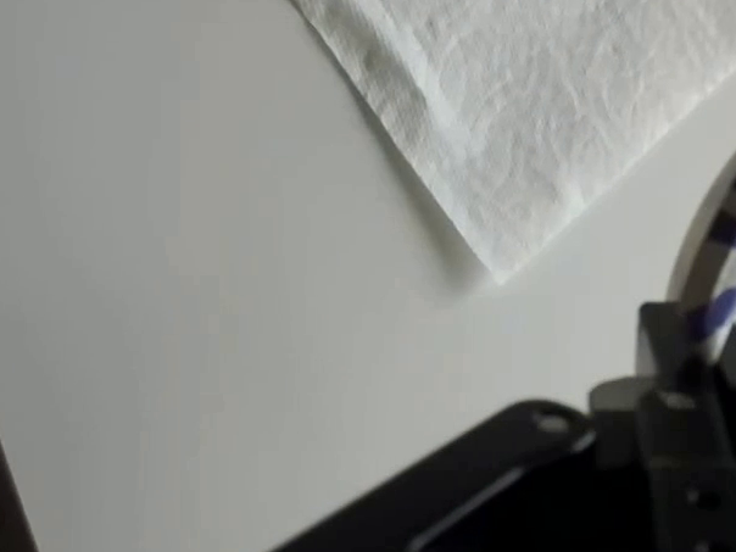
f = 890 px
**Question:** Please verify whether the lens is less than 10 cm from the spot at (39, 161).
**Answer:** Nope

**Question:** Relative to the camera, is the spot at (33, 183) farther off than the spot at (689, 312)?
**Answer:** Yep

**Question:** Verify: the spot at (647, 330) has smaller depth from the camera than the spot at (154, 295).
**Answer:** Yep

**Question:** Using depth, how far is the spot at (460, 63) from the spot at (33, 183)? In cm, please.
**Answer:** 12.6 cm

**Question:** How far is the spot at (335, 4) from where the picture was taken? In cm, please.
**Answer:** 26.7 cm

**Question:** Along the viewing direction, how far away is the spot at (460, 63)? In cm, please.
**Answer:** 28.1 cm

